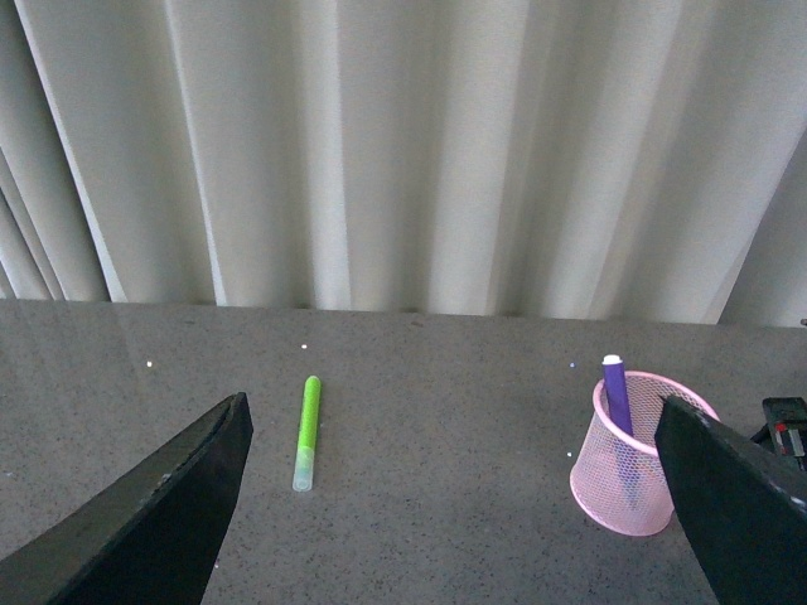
Prompt: Distance from the end of the fingers to the purple pen at pixel (612, 364), please. Give it in centimetres. Round it.
Response: 32 centimetres

